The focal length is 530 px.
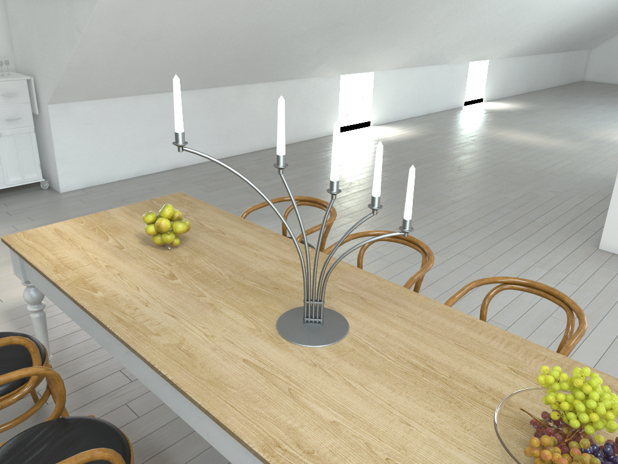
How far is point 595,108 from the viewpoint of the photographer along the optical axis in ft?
37.7

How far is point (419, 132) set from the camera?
28.9ft

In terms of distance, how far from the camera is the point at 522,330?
3.39 metres

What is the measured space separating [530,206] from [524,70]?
8687 millimetres

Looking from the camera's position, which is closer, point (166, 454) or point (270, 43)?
point (166, 454)

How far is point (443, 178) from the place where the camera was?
21.0ft

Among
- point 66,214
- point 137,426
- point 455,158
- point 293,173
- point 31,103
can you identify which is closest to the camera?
point 137,426

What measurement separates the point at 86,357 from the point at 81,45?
2.76 m

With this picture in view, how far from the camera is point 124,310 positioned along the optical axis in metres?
1.99

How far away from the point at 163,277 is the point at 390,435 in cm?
120

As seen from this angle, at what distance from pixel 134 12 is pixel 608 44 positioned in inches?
609

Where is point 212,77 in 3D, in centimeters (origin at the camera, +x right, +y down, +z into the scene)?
(-113, -162, 626)

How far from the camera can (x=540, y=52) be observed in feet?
43.4

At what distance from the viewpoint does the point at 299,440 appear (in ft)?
4.67

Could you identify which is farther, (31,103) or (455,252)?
(31,103)

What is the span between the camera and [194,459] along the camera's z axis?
2360 mm

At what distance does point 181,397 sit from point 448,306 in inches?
41.3

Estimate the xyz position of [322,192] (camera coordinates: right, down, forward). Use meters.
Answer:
(0.15, -0.25, 5.80)

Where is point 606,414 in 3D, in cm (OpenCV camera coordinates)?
(70, 47, 126)

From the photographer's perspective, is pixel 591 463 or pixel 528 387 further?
pixel 528 387

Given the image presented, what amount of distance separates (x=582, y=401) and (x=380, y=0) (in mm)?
5704

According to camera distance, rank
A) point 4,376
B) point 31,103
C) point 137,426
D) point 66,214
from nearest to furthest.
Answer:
point 4,376 < point 137,426 < point 66,214 < point 31,103

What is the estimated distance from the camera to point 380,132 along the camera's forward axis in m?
8.71
